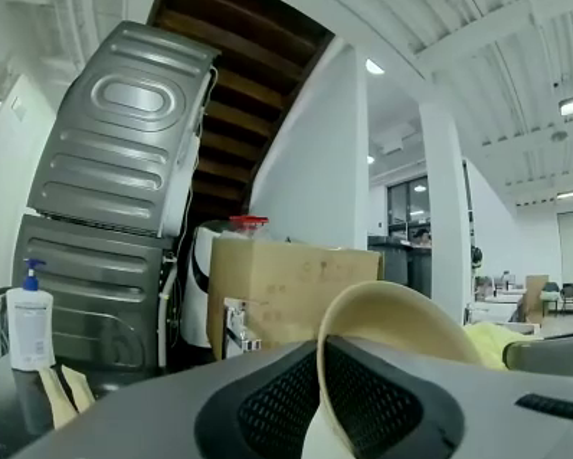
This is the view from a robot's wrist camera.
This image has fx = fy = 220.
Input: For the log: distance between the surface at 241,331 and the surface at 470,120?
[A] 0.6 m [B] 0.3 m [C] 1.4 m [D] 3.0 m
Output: D
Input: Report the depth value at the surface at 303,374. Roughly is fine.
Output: 0.1 m
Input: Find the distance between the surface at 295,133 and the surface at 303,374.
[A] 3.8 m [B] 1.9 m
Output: B
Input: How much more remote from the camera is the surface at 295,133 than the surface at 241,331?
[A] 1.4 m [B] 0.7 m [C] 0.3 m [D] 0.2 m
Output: A
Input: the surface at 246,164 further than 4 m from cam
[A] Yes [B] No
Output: B
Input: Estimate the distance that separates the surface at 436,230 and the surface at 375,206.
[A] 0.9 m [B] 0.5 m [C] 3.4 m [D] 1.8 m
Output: C
